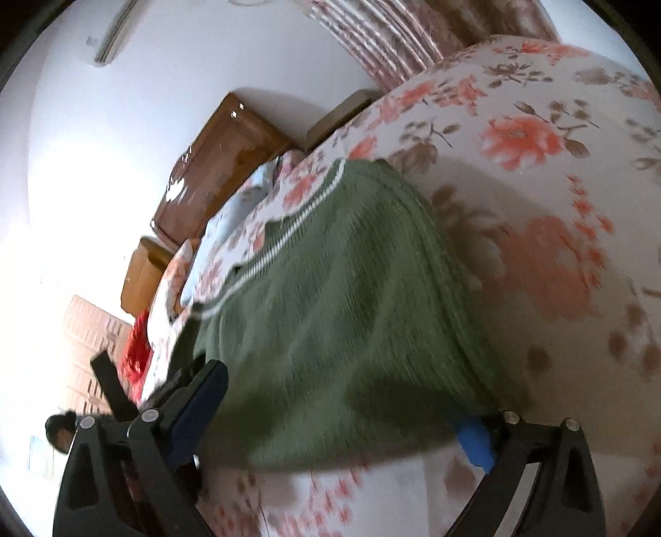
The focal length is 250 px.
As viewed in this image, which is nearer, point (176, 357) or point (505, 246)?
point (505, 246)

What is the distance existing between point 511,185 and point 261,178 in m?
1.360

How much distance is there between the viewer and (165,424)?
0.061 metres

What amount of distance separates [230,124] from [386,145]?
62.83 inches

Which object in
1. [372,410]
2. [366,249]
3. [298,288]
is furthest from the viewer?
[298,288]

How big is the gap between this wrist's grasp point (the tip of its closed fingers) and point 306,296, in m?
0.052

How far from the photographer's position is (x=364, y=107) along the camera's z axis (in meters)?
1.092

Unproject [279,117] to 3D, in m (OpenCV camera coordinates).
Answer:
(-0.323, -1.133, 1.393)

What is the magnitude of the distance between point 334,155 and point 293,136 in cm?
147.3

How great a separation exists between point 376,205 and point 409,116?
19.0 cm

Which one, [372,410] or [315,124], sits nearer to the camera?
[372,410]

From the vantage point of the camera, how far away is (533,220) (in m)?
0.103

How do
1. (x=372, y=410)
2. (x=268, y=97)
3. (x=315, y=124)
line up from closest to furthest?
(x=372, y=410) → (x=268, y=97) → (x=315, y=124)

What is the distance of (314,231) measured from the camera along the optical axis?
20.2 cm

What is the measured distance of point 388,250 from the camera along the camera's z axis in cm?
13.3

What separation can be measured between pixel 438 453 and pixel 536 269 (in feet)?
0.332

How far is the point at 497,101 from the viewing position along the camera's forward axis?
15.0cm

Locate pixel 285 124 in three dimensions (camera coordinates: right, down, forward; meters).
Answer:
(-0.291, -1.098, 1.442)

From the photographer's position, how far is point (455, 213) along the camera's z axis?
0.146 metres

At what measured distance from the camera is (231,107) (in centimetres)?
125.0

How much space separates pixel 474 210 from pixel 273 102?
170.2cm

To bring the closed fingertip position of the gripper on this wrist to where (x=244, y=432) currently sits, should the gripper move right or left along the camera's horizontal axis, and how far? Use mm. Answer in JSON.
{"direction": "left", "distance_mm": 64}

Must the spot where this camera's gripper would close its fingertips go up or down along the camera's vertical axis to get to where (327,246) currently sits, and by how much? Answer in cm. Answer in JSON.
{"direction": "up", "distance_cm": 6.6}

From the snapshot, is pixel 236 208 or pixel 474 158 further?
pixel 236 208

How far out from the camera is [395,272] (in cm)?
12.4

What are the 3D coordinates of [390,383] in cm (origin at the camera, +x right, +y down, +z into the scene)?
(2.7, 4.1, 10.3)

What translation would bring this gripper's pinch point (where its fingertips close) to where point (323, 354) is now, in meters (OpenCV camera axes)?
(-0.004, -0.001, 0.005)
